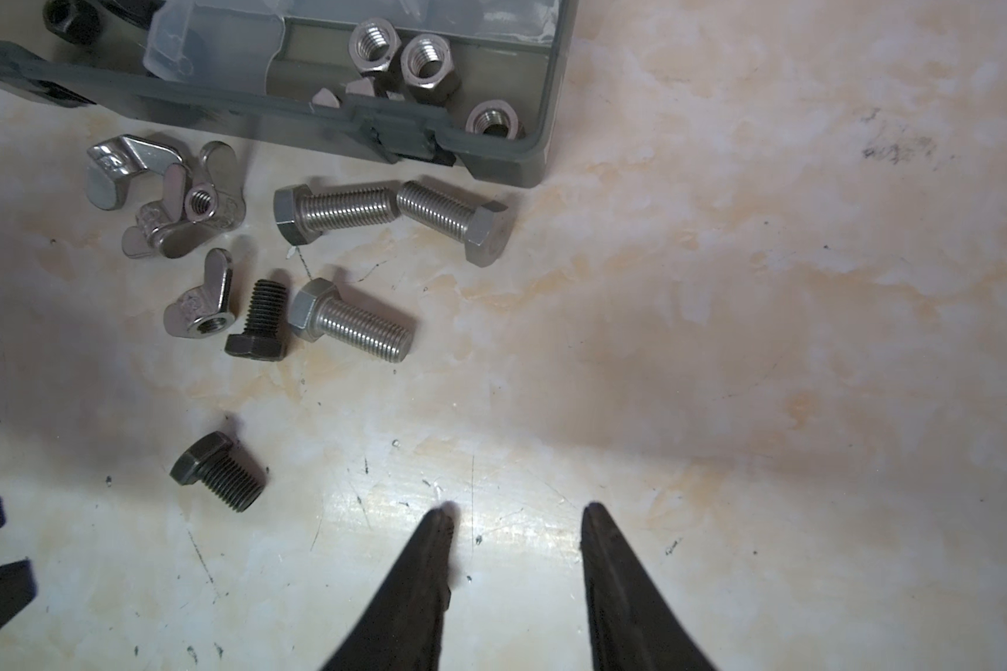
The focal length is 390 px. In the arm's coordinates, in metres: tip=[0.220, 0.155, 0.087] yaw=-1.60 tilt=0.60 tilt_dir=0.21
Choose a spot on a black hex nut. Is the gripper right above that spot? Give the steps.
Black hex nut: pixel (70, 15)
Going straight down, the gripper lands at: (549, 456)
Gap right in the image ≈ -0.262 m
Gap up in the image ≈ 0.214 m
Image right, in the arm's axes = (cos(yaw), sin(yaw)) = (cos(-1.60), sin(-1.60)) = (-0.029, -1.000)
Image up, in the arm's axes = (-sin(yaw), cos(yaw)) = (1.000, -0.029)
Move = gap right * image right + gap up * image up = -0.262 * (-0.029, -1.000) + 0.214 * (1.000, -0.029) = (0.222, 0.256) m
New position = tip + move = (0.220, 0.155) + (0.222, 0.256) = (0.442, 0.411) m
Distance to move = sqrt(0.222^2 + 0.256^2) = 0.339 m
Lined up (within 0.02 m)? 0.339 >= 0.02, so no
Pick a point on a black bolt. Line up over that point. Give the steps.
Black bolt: pixel (257, 344)
Going straight down, the gripper lands at: (549, 456)
Gap right in the image ≈ -0.131 m
Gap up in the image ≈ 0.045 m
Image right, in the arm's axes = (cos(yaw), sin(yaw)) = (cos(-1.60), sin(-1.60)) = (-0.029, -1.000)
Image up, in the arm's axes = (-sin(yaw), cos(yaw)) = (1.000, -0.029)
Move = gap right * image right + gap up * image up = -0.131 * (-0.029, -1.000) + 0.045 * (1.000, -0.029) = (0.049, 0.130) m
New position = tip + move = (0.220, 0.155) + (0.049, 0.130) = (0.269, 0.285) m
Distance to move = sqrt(0.049^2 + 0.130^2) = 0.139 m
Lined up before moving (within 0.02 m)? 0.139 >= 0.02, so no
